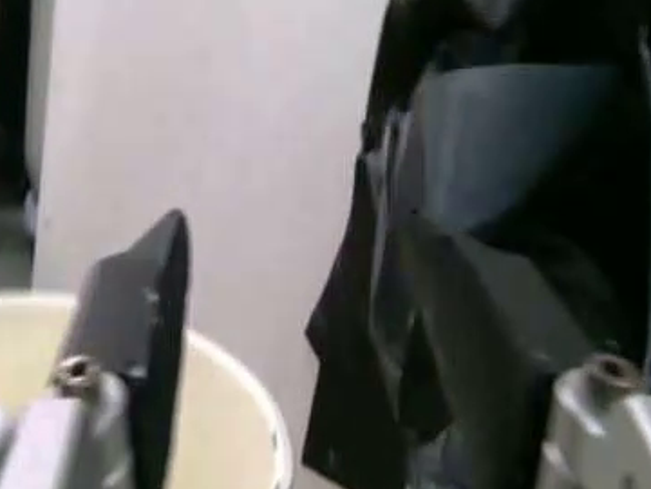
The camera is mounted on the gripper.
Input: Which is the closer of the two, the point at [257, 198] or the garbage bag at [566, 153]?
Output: garbage bag at [566, 153]
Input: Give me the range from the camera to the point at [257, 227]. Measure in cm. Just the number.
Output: 53
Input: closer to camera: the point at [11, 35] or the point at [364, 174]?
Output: point at [364, 174]
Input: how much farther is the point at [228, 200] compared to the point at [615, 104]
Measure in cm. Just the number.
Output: 22
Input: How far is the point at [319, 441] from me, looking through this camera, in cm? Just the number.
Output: 43
